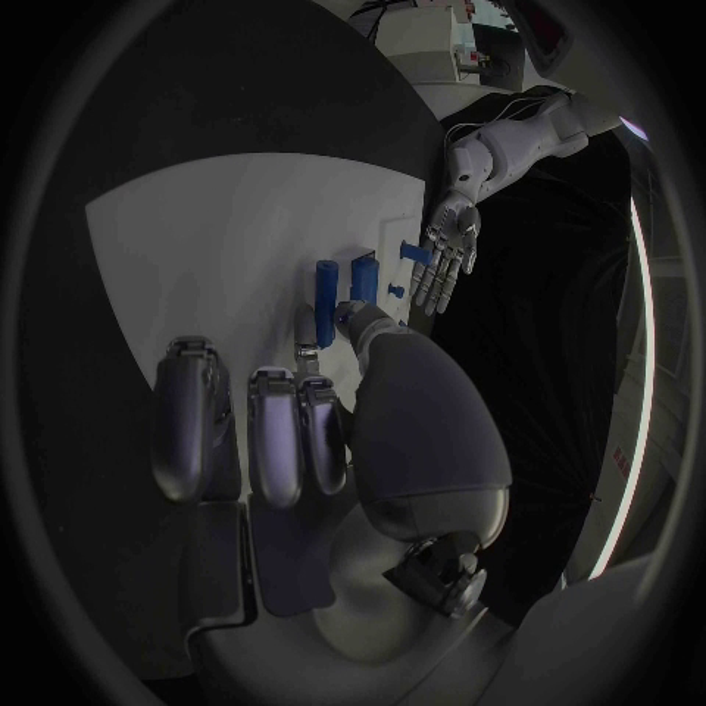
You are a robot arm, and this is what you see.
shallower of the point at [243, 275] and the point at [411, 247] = The point at [243, 275]
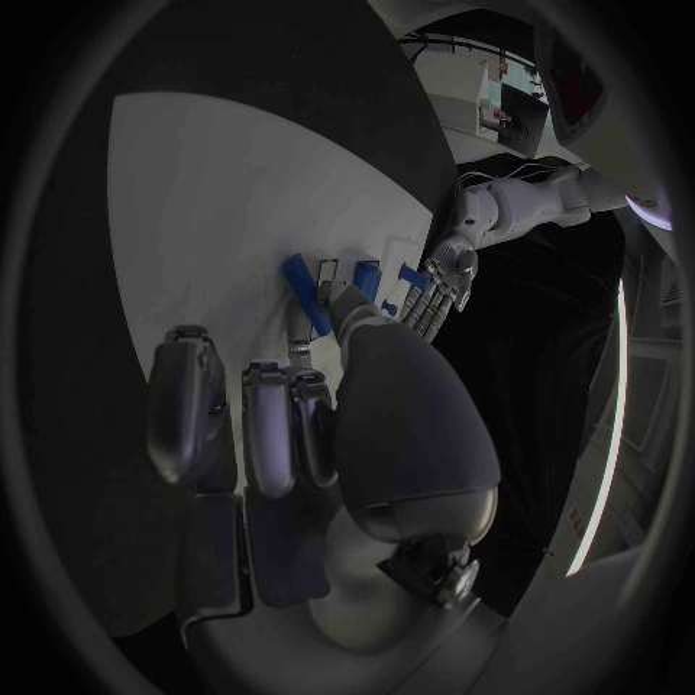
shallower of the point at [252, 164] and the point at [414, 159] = The point at [252, 164]
